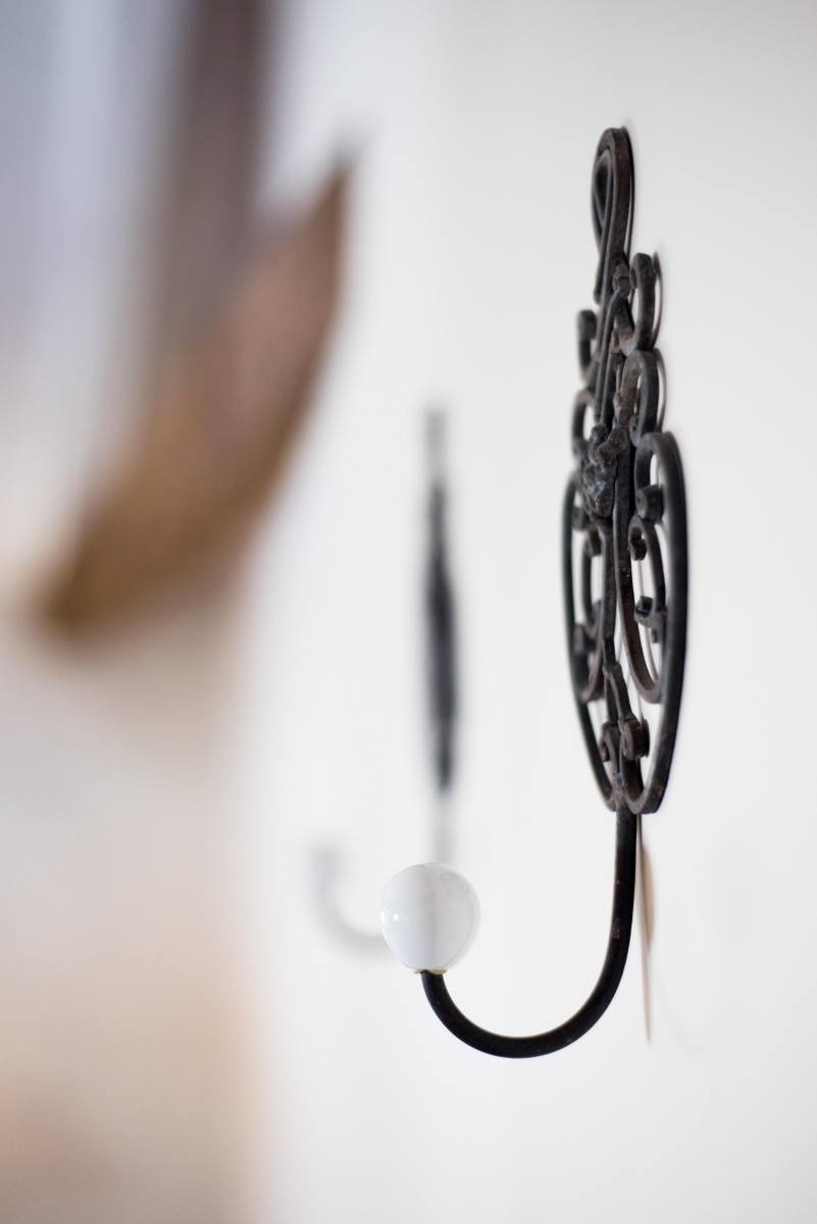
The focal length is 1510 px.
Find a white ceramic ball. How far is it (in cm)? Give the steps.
Location: (429, 916)
Endpoints: (425, 863), (431, 972)
Size in the image = √((431 − 425)² + (972 − 863)²) = 109 px
Real size ≈ 2.8 cm
Distance = focal length × real size ÷ size in the image = 1510 × 2.8 ÷ 109 = 38.8 cm
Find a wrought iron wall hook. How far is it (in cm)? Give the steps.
Location: (602, 613)
Endpoints: (521, 1054), (624, 136)
Size in the image = √((624 − 521)² + (1054 − 136)²) = 924 px
Real size ≈ 24.3 cm
Distance = focal length × real size ÷ size in the image = 1510 × 24.3 ÷ 924 = 39.7 cm
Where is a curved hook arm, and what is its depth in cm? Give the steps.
Location: (598, 989)
Endpoints: (483, 1053), (637, 818)
Size in the image = √((637 − 483)² + (1053 − 818)²) = 281 px
Real size ≈ 7.3 cm
Distance = focal length × real size ÷ size in the image = 1510 × 7.3 ÷ 281 = 39.2 cm
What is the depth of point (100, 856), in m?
0.60
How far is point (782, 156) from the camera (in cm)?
33.6
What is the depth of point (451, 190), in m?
0.59
